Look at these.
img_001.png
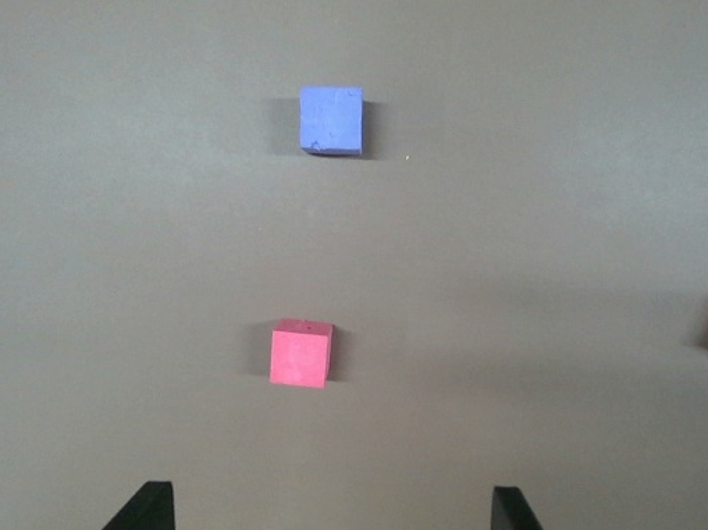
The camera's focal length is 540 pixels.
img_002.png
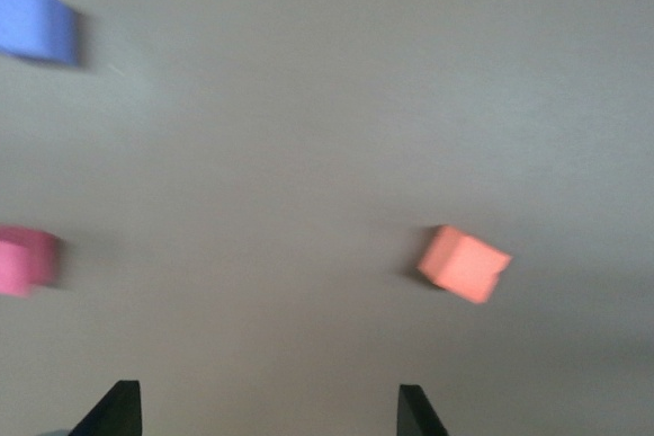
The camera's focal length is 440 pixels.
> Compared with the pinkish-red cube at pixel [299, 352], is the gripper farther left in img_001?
no
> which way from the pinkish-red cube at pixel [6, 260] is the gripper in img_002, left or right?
right
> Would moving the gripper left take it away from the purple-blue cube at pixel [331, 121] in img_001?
no
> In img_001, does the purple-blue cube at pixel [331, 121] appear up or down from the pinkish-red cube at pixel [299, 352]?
up
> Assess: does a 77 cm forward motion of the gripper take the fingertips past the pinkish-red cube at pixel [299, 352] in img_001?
yes
